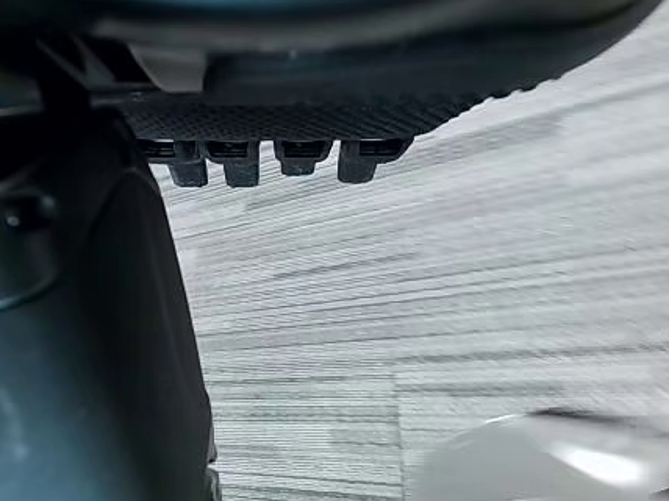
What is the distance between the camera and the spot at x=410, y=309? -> 60.8 centimetres
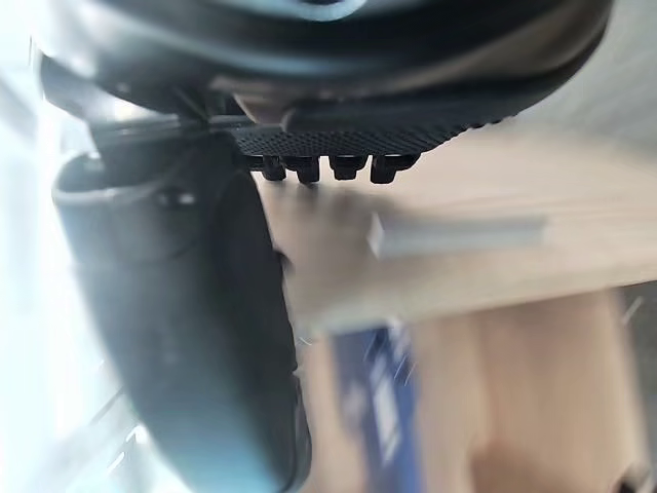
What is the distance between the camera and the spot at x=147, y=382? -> 6.3 centimetres
